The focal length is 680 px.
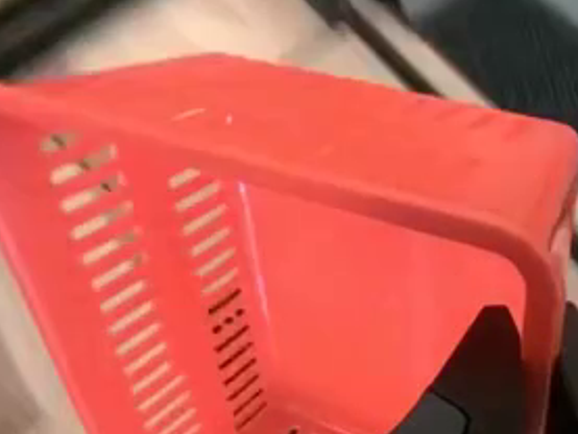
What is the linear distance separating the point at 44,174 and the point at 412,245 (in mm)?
78

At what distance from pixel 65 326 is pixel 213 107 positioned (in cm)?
7.0

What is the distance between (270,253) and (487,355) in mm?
112

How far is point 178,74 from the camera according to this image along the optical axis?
0.144m

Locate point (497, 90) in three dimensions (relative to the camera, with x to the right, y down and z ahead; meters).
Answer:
(0.257, -0.157, 0.805)

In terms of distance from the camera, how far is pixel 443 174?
0.299 ft

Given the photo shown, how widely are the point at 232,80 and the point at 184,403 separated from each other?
96 millimetres

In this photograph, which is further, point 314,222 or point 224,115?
point 314,222

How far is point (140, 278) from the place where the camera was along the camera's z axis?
0.175 m

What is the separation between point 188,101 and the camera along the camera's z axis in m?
0.127

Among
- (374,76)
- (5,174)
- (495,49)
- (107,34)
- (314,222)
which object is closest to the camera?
(5,174)

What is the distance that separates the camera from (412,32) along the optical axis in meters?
0.511

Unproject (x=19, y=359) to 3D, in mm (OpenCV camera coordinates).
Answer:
(-181, 99, 519)

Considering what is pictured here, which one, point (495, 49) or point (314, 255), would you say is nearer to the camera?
point (314, 255)

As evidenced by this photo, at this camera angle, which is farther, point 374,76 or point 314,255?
point 374,76

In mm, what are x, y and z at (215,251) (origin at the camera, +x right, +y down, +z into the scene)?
(-18, 9, 186)

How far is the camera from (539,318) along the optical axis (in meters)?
0.077

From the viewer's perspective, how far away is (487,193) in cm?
8.5

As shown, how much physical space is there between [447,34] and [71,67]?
46.6 cm

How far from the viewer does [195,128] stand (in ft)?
0.367

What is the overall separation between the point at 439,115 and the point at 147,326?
0.314 feet

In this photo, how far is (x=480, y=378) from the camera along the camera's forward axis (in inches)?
2.90

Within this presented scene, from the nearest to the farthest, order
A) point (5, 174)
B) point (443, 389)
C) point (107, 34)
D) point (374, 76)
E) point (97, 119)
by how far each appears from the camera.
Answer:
point (443, 389) → point (97, 119) → point (5, 174) → point (374, 76) → point (107, 34)
